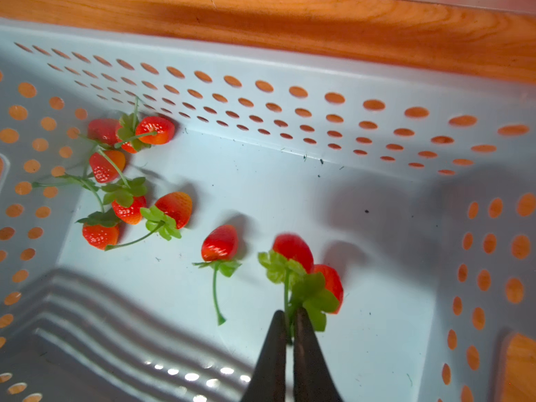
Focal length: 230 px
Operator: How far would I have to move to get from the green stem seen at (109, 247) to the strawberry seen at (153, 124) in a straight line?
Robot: about 9.0 centimeters
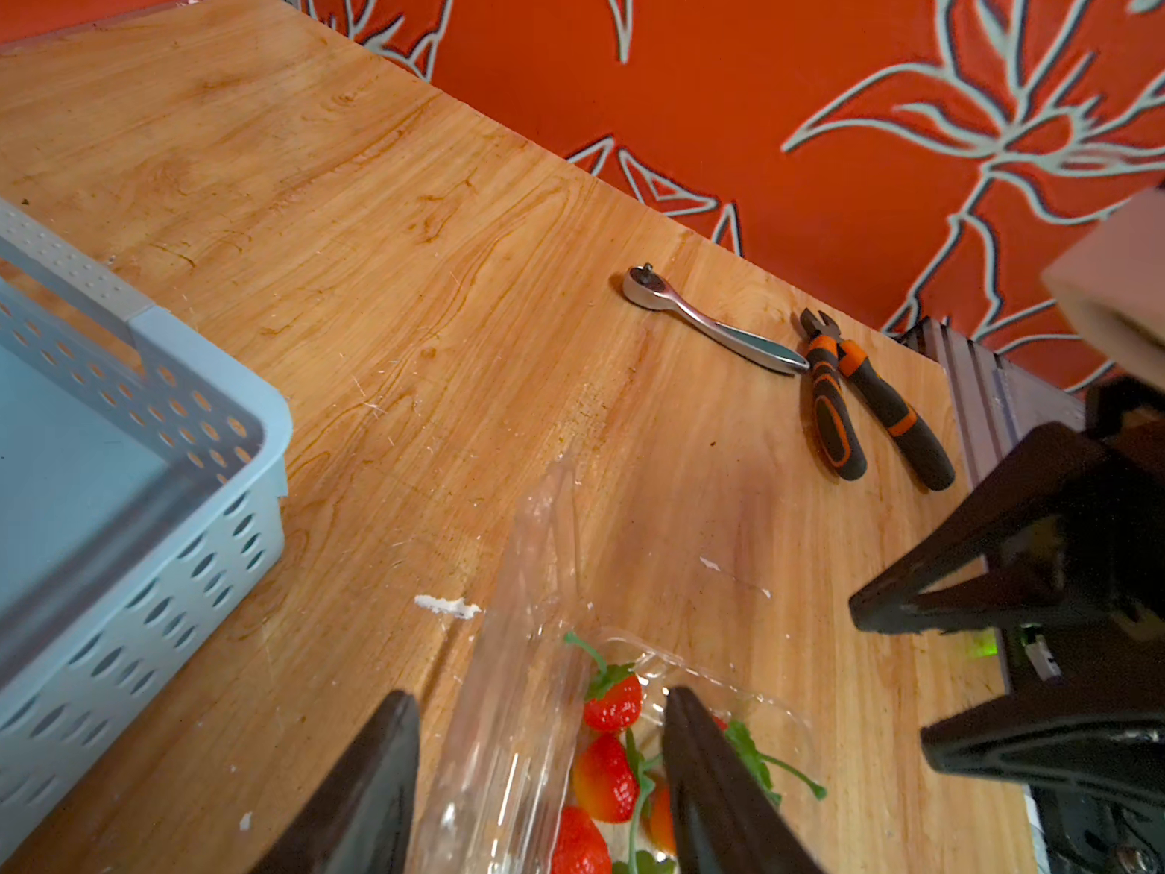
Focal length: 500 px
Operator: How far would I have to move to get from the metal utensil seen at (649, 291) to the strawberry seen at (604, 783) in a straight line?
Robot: about 27.7 centimeters
